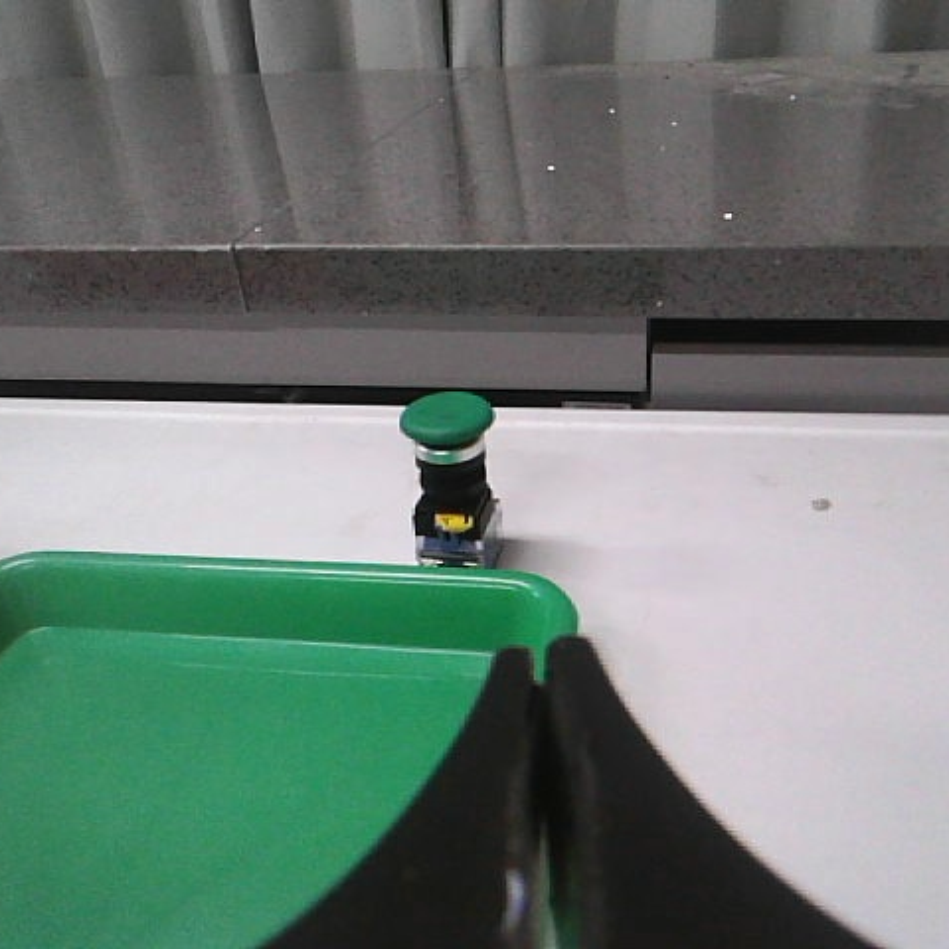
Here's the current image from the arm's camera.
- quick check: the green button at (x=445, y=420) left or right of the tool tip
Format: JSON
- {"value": "left"}
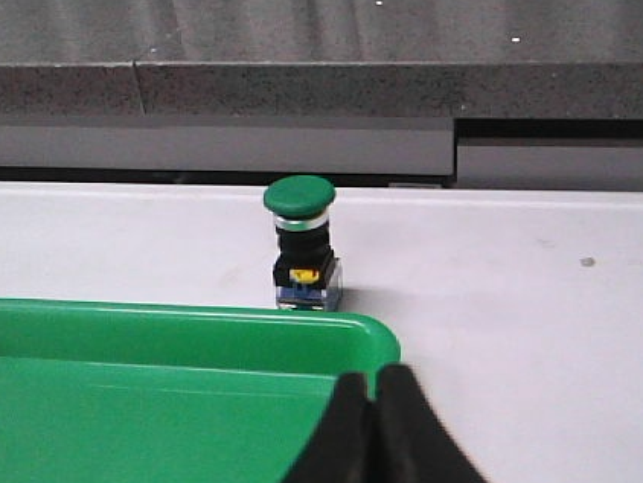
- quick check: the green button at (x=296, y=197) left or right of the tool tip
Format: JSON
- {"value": "left"}
